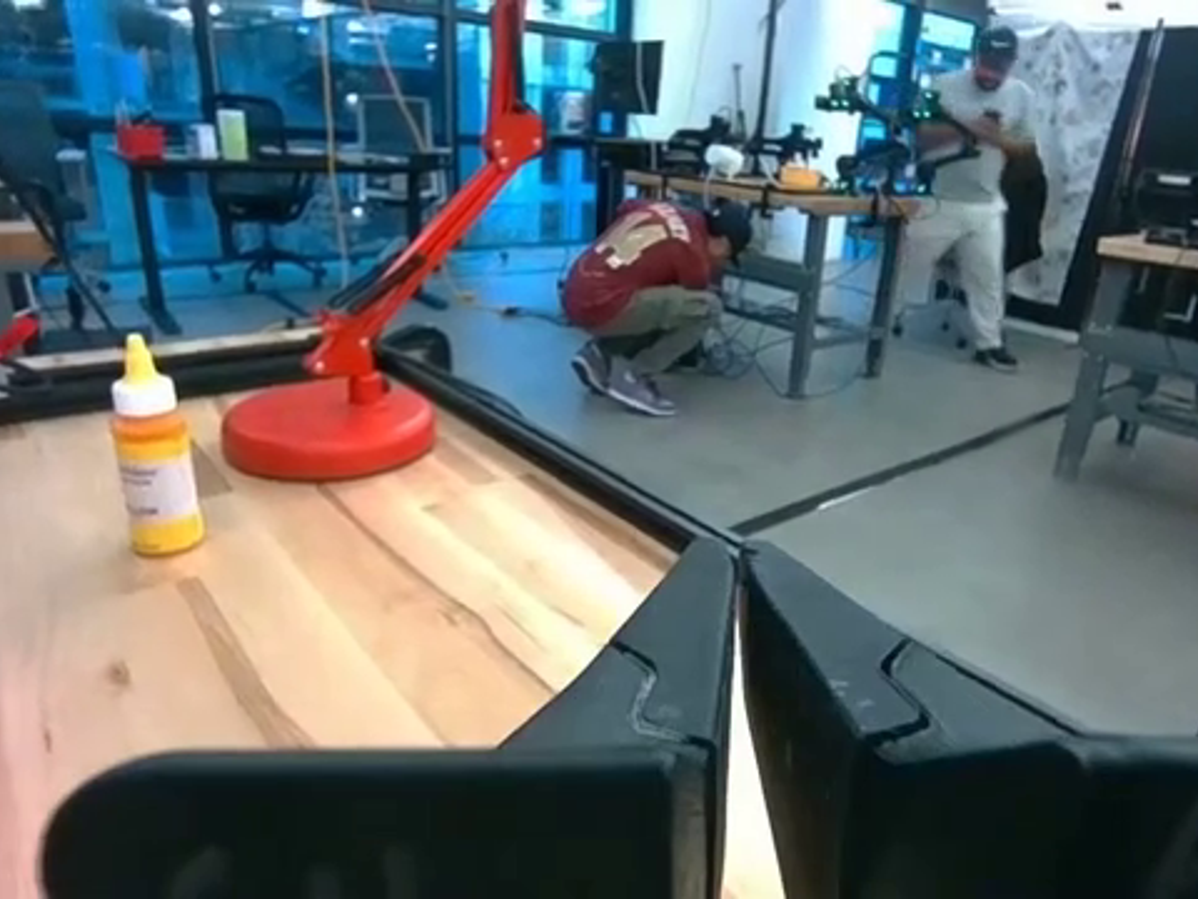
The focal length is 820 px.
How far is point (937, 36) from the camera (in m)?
3.842
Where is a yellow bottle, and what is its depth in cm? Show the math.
Pixel: (146, 425)
Opposite edges: (133, 335), (172, 554)
Size in the image = √((172 - 133)² + (554 - 335)²) = 222 px
Real size ≈ 12.0 cm
Distance = focal length × real size / size in the image = 820 × 12.0 / 222 = 44.3 cm
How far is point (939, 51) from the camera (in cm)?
386.7
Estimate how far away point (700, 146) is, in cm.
315.6
